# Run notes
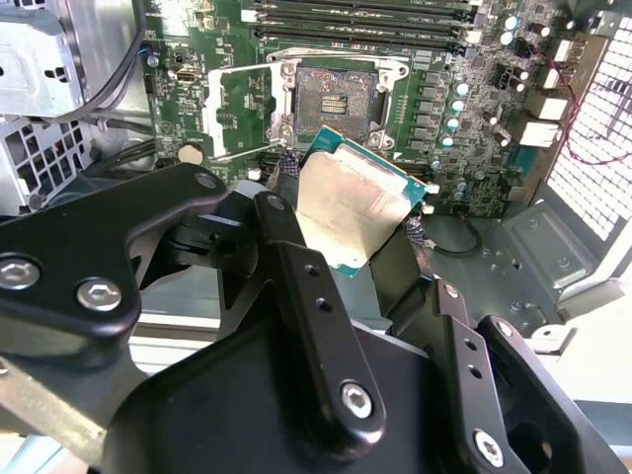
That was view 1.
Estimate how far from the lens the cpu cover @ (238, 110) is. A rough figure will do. Approx. 12 inches.
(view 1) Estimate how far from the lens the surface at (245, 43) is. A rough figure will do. Approx. 11 inches.
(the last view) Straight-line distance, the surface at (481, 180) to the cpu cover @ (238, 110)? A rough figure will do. Approx. 8 inches.
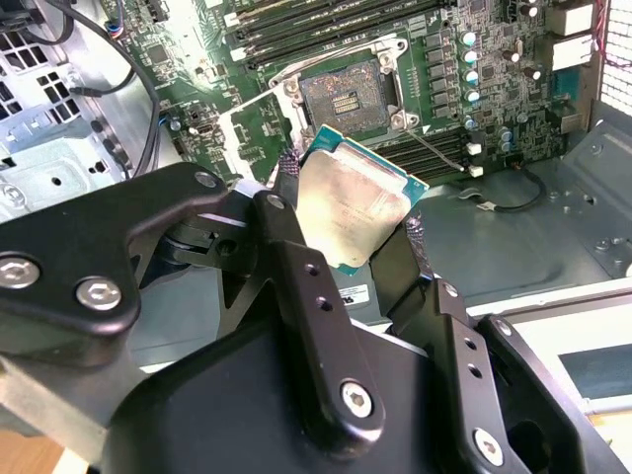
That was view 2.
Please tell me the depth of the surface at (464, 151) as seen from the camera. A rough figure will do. Approx. 12 inches.
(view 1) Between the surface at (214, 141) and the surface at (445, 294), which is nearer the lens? The surface at (445, 294).
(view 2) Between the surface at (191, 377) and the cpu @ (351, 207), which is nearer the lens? The surface at (191, 377).
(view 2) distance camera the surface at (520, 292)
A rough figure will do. Approx. 9 inches.
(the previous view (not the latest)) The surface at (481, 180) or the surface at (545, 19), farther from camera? The surface at (481, 180).
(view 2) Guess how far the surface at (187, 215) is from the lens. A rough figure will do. Approx. 4 inches.
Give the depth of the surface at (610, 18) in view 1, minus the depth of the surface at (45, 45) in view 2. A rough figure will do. -2 inches.
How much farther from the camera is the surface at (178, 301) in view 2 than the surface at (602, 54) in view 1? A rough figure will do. 3 inches.
